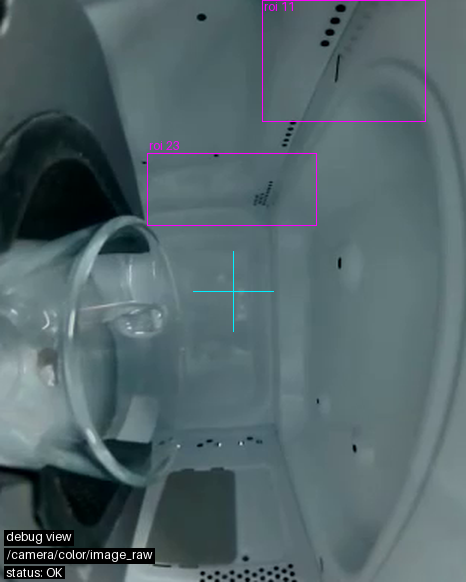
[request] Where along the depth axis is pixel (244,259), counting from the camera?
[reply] Seen from the camera, pixel (244,259) lies at a depth of 0.266 m.
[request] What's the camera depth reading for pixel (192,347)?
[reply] The camera's distance to pixel (192,347) comes out to 0.266 m.
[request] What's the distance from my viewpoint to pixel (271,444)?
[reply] The image puts pixel (271,444) at a depth of 0.221 m.
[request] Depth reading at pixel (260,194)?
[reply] Along the camera's viewing axis, pixel (260,194) is 0.243 m out.
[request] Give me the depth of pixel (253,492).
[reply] Pixel (253,492) has a depth from the camera of 0.151 m.
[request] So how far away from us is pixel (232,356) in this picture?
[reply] In this image, the depth of pixel (232,356) is roughly 0.263 m.
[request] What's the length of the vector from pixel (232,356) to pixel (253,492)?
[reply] The vector from pixel (232,356) to pixel (253,492) has a length of 0.152 m.
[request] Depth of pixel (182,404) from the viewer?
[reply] The scene depth at pixel (182,404) is 0.262 m.
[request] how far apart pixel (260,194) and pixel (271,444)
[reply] Pixel (260,194) and pixel (271,444) are 0.286 m apart.
